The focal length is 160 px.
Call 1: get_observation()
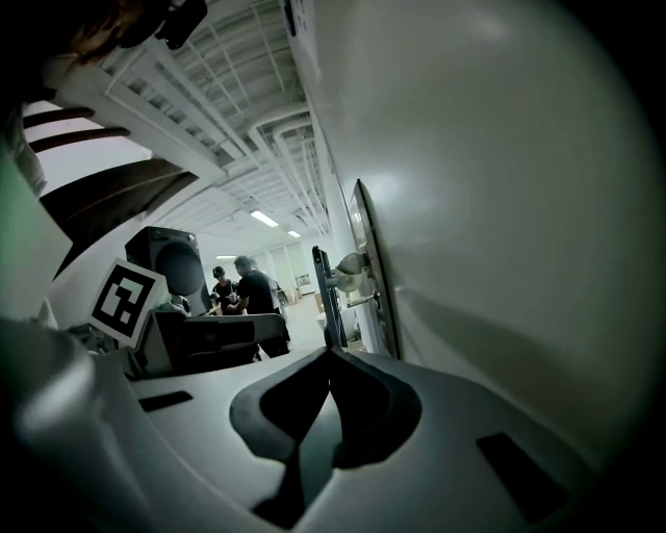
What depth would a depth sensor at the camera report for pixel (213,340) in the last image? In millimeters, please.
~110 millimetres.
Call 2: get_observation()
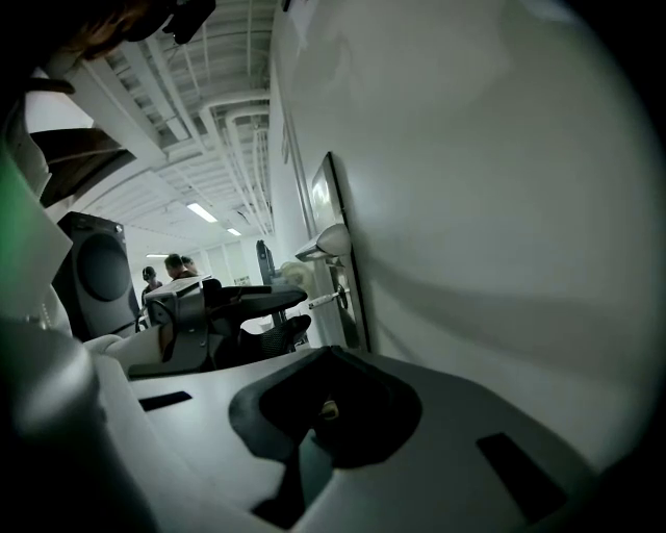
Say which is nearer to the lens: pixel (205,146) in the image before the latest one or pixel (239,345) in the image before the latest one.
Pixel (239,345) in the image before the latest one.
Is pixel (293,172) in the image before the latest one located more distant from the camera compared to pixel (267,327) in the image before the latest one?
Yes.
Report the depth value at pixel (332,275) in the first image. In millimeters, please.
~672 millimetres.
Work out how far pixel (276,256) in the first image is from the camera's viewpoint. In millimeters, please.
~5210 millimetres.
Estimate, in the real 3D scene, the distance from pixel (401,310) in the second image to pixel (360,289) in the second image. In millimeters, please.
~73 millimetres.
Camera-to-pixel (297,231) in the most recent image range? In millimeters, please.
~717 millimetres.
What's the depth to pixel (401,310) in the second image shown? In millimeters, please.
~143 millimetres.
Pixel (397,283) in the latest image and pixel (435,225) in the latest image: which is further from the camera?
Pixel (397,283) in the latest image.
